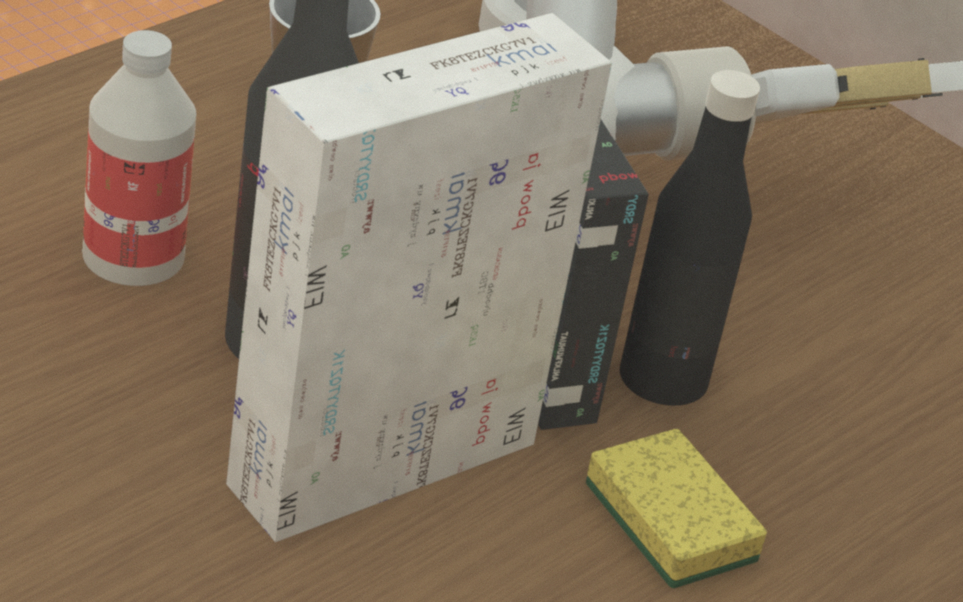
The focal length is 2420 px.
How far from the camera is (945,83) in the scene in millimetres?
1709

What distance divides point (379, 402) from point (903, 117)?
655mm

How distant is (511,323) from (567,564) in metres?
0.148

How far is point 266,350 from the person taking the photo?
4.482 feet

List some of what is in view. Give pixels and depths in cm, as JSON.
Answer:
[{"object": "bottle", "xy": [138, 168], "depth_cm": 153.6}]

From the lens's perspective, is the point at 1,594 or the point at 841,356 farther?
the point at 841,356

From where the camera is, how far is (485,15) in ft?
6.168

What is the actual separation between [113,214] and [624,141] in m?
0.345

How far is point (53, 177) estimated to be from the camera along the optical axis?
5.496ft

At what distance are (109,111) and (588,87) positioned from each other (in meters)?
0.343

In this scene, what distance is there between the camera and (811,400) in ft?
5.250

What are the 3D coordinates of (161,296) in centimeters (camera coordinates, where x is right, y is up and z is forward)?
(-21.0, 0.3, 159.0)

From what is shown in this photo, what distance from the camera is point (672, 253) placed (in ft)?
4.944

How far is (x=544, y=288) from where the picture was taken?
4.711 ft

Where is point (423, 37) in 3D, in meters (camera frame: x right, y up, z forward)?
(-0.045, 0.205, 1.886)

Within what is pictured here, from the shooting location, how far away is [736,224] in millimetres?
1495

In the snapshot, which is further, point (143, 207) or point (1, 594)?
point (143, 207)
